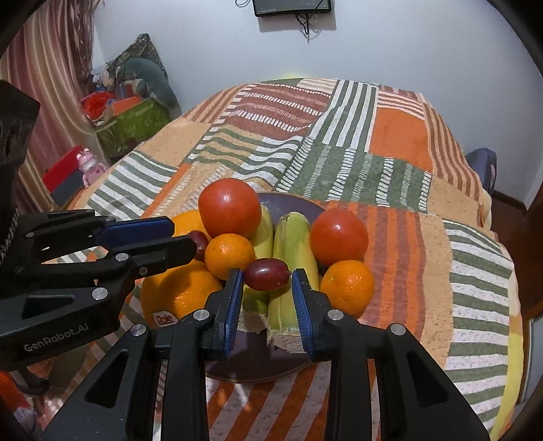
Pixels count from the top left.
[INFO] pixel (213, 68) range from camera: 102.9 centimeters.
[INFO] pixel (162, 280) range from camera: 12.5 centimeters.
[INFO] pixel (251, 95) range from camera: 39.1 centimeters.
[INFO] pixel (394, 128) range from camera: 30.6 centimeters.
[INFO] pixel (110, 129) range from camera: 103.8 centimeters.
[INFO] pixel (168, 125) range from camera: 38.2 centimeters.
